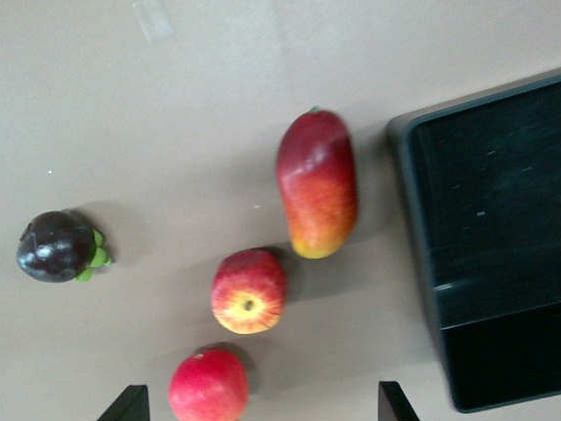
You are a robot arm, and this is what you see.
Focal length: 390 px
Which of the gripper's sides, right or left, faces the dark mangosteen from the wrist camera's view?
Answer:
Left
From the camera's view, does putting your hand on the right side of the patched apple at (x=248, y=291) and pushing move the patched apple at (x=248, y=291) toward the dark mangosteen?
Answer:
Yes
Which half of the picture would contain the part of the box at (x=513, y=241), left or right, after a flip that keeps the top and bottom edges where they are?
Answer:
Left
